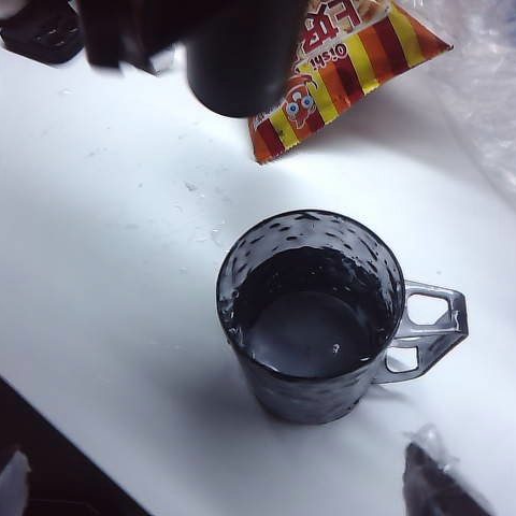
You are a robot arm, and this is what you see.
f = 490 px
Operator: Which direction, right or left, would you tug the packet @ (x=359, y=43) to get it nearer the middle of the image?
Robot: left
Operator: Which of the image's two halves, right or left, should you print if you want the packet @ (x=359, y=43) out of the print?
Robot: left
